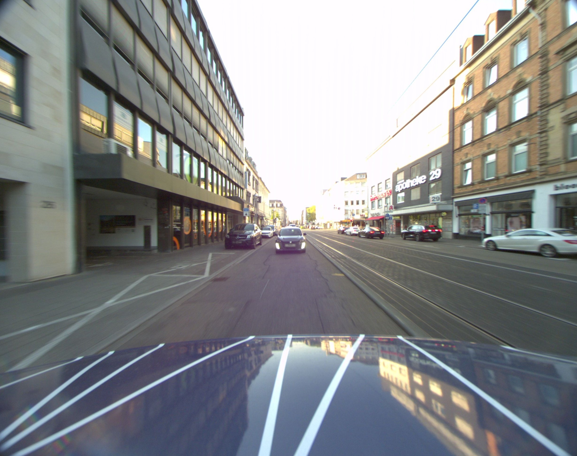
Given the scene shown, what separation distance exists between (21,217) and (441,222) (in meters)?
35.1

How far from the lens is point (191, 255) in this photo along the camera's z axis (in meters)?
11.9

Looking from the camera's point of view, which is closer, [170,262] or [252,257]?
[170,262]

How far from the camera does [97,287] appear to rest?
5842 millimetres

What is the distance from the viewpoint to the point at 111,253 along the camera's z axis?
11530 mm

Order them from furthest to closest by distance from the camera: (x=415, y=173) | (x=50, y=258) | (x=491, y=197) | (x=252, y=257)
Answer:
1. (x=415, y=173)
2. (x=491, y=197)
3. (x=252, y=257)
4. (x=50, y=258)

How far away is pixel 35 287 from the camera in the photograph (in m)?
5.68

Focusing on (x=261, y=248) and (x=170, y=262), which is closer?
(x=170, y=262)

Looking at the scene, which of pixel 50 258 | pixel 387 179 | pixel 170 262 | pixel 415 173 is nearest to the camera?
pixel 50 258

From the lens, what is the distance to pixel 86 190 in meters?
7.98

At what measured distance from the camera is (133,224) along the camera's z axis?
11738mm

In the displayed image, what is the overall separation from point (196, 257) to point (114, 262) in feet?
11.2

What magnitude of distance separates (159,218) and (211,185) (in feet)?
23.5

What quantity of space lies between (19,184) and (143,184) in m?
2.73

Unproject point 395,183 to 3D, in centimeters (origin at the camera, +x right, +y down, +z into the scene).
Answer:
(1686, -700, 3343)

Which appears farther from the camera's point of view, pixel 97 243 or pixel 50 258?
pixel 97 243

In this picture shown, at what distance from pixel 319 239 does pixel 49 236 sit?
66.8 feet

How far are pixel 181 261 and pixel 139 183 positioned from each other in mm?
4086

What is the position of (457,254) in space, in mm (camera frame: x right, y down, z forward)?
(9491, 1513, 11954)

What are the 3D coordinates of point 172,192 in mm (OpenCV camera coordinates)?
(-5088, -1527, 9363)

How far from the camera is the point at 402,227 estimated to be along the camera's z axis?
104 ft

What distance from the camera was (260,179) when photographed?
143 feet

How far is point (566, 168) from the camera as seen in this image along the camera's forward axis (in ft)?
41.0
